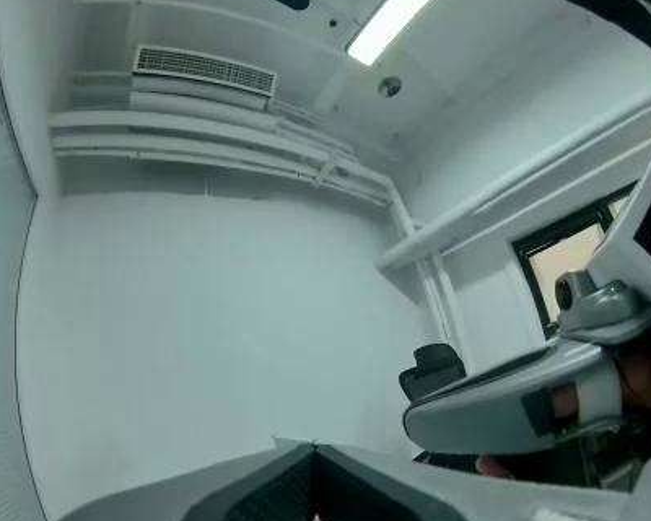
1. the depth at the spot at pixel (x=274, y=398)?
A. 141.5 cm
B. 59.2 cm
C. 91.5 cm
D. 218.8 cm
A
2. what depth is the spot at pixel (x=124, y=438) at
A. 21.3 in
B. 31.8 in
B
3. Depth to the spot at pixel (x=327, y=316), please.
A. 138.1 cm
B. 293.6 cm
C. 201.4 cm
C
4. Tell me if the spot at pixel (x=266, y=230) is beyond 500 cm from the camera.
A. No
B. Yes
A
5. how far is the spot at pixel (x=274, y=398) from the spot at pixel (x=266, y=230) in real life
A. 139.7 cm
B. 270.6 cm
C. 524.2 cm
A
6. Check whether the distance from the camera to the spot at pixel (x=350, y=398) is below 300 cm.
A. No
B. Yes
B
